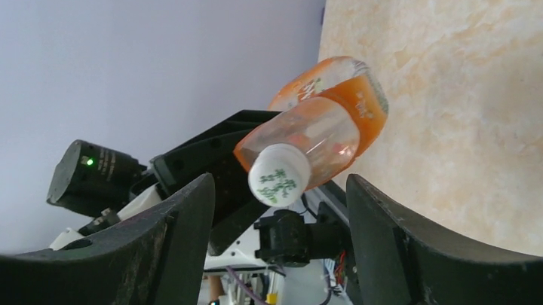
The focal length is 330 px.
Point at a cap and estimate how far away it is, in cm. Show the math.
Location: (279, 175)
Edge pixels: (263, 203), (296, 147)
Size in the image = sqrt((296 - 263)^2 + (203 - 147)^2) = 65 px
Actual size: about 3.4 cm
Depth = focal length * actual size / size in the image = 330 * 3.4 / 65 = 17.3 cm
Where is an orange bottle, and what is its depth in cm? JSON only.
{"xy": [292, 157], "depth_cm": 16.7}
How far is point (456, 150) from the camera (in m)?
0.35
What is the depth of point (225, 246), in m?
0.25
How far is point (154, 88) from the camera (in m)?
0.73
